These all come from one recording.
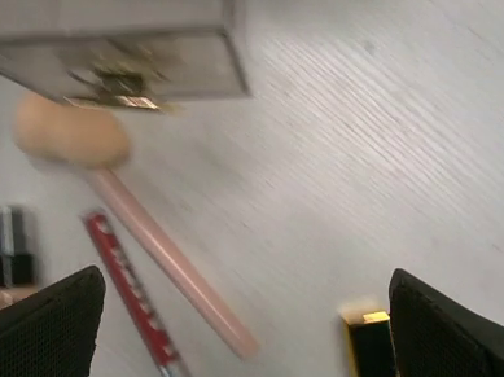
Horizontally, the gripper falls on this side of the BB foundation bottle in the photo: right
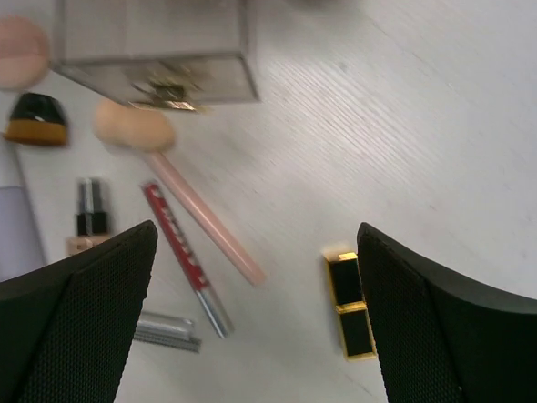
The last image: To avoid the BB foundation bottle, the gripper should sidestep right.
